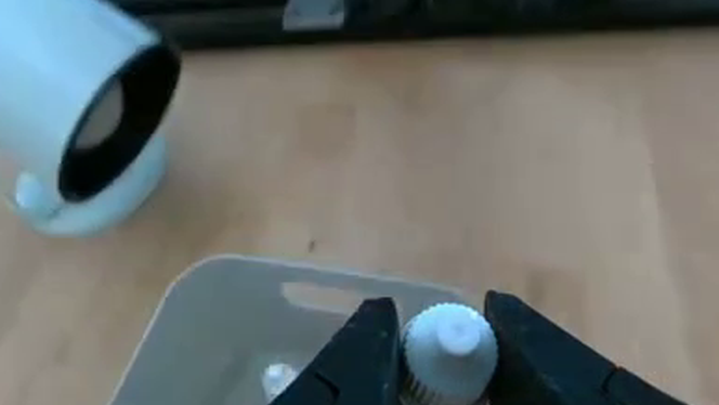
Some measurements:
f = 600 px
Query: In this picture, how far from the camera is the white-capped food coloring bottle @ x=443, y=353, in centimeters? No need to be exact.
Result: Somewhere near 9 cm.
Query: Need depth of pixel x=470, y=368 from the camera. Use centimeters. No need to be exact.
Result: Close to 9 cm.
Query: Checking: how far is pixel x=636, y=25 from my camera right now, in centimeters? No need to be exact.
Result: About 45 cm from the camera.
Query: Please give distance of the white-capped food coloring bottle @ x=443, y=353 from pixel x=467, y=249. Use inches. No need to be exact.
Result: They're about 11 in apart.
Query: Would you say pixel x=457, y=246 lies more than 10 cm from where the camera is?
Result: Yes.
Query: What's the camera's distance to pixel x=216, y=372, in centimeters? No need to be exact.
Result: Pixel x=216, y=372 sits about 30 cm away.
